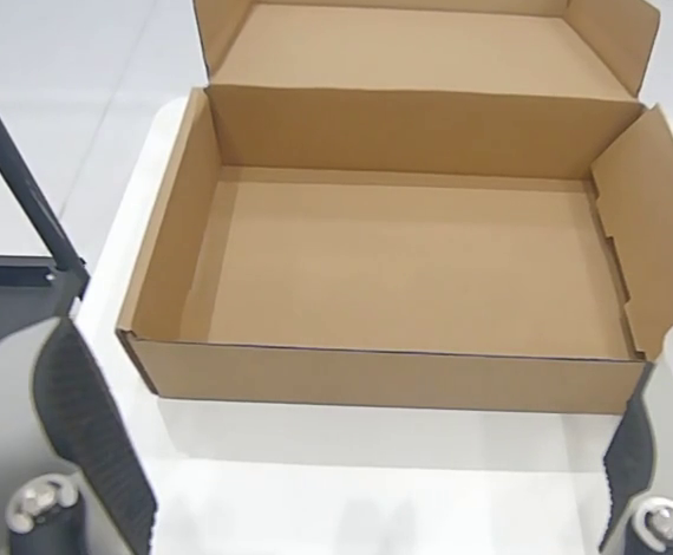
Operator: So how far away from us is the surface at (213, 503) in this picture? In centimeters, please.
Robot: Around 27.8cm
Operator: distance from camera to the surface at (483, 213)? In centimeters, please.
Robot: Around 41.8cm
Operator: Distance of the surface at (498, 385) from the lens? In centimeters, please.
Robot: Around 29.2cm
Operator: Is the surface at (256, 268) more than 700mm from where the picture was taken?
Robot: No
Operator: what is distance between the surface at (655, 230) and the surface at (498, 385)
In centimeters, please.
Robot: Around 15.6cm
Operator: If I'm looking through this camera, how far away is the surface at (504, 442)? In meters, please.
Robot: Around 0.304m
